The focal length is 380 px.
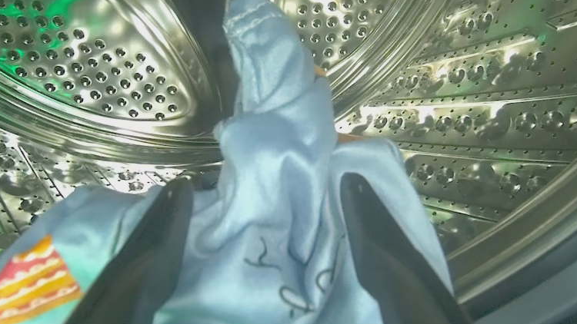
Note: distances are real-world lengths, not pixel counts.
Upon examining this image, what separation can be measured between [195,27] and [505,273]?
0.944 ft

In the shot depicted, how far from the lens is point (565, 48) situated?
0.243 meters

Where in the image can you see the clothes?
(277, 266)

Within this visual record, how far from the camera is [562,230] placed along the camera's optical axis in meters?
0.136

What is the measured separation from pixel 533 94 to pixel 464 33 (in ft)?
0.280

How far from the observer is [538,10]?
0.258 meters

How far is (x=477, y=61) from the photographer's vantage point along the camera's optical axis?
0.988 ft

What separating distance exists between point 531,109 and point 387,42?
15.1 cm

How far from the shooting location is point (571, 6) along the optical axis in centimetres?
23.8

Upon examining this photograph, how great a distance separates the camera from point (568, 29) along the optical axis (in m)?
0.240

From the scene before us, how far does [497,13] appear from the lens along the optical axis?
286mm

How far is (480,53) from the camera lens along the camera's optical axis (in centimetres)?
29.9

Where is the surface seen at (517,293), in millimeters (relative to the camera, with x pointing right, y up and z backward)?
(81, -47, -142)

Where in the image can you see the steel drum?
(16, 41)

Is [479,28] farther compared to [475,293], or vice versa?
[479,28]

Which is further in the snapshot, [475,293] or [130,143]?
[130,143]

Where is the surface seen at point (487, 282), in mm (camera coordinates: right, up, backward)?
(76, -46, -152)
